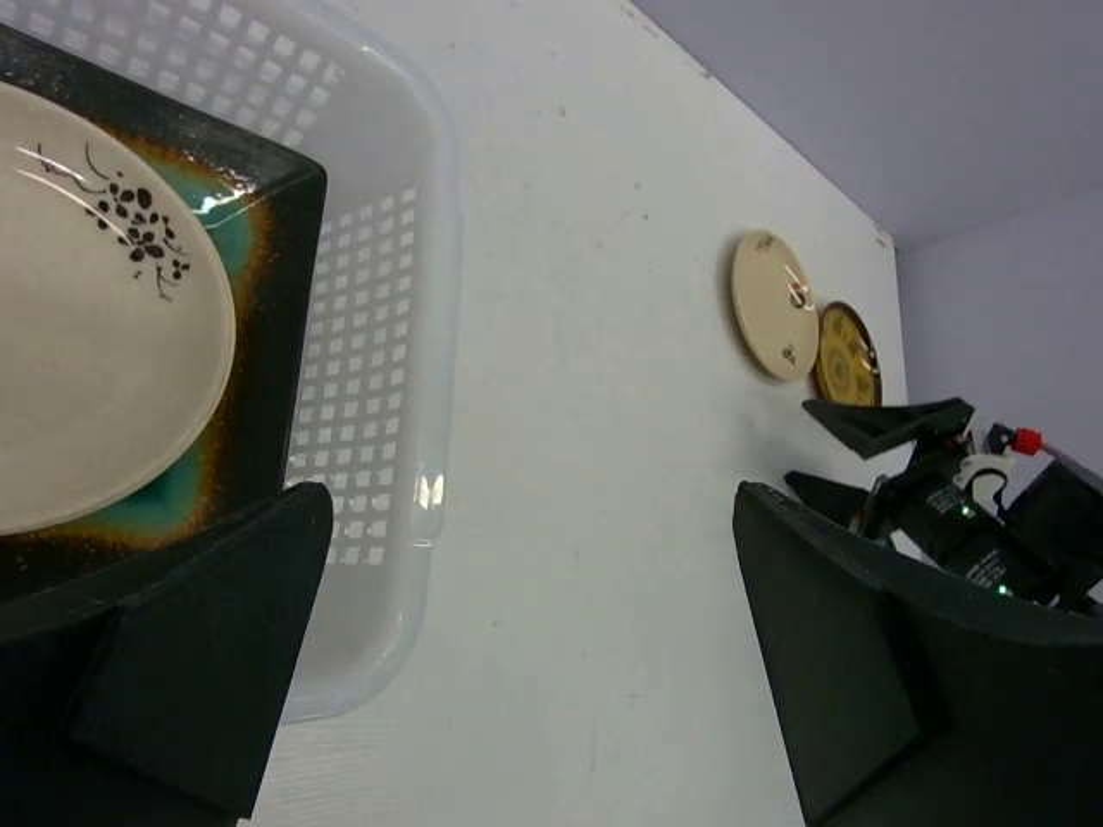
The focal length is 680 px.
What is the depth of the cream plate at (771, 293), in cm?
66.2
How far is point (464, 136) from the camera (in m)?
0.429
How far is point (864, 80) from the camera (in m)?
0.660
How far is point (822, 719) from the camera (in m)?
0.102
